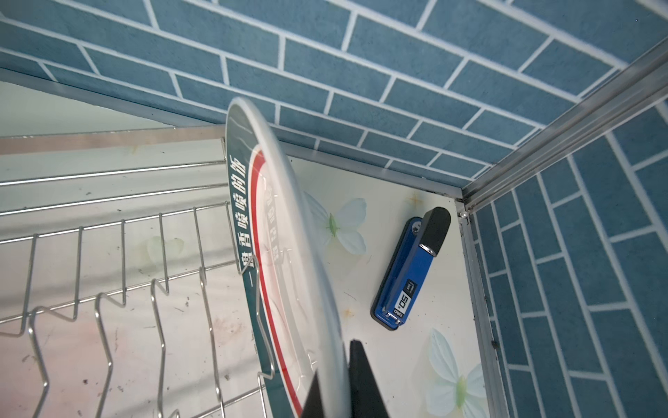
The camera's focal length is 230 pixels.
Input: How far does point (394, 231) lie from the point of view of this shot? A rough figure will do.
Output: Point (394, 231) is at a depth of 34 centimetres.
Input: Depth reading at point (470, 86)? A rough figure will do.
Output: The range from the camera to point (470, 86) is 28 centimetres.
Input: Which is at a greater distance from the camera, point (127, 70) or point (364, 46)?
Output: Of the pair point (127, 70) and point (364, 46), the one farther out is point (127, 70).
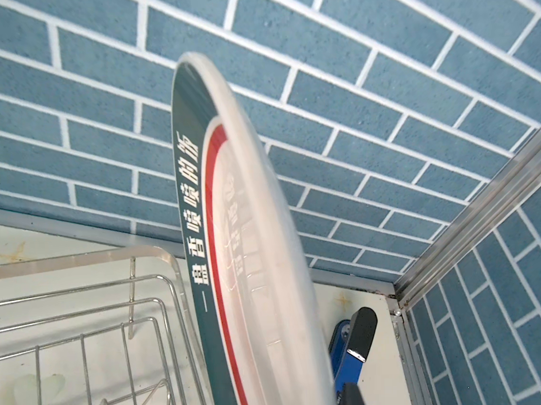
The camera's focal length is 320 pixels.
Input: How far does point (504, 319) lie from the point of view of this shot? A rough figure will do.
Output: Point (504, 319) is at a depth of 35 centimetres.
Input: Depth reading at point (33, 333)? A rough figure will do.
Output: The range from the camera to point (33, 333) is 34 centimetres.
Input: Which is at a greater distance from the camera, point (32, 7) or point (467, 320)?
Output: Of the pair point (32, 7) and point (467, 320), the one farther out is point (467, 320).
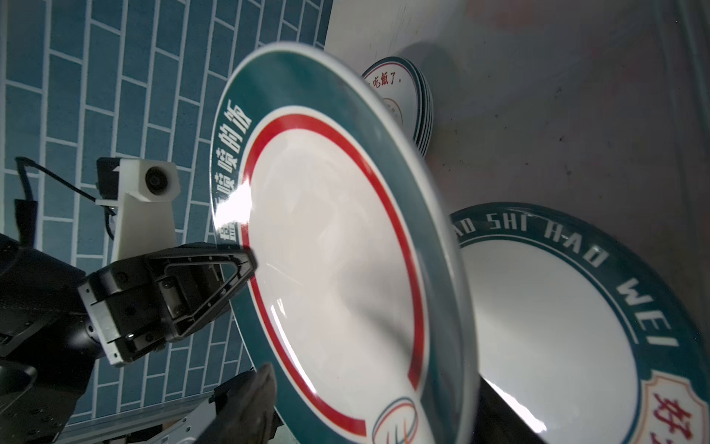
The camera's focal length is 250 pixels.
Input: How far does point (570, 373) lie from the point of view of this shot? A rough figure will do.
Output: Point (570, 373) is at a depth of 16 centimetres.
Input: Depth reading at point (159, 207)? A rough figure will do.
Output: The range from the camera to point (159, 207) is 19 centimetres.
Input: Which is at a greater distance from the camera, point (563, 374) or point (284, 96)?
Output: Of the pair point (563, 374) and point (284, 96), the one farther out is point (563, 374).
